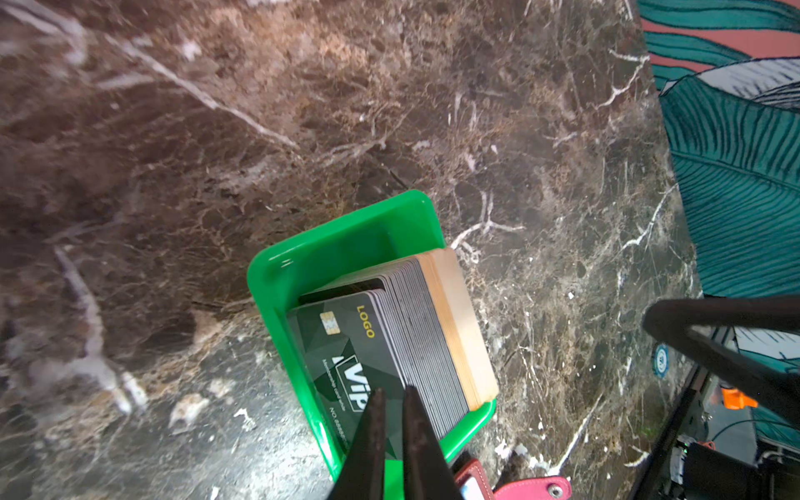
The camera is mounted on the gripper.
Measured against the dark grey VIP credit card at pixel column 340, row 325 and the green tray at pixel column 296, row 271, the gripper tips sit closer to the dark grey VIP credit card.
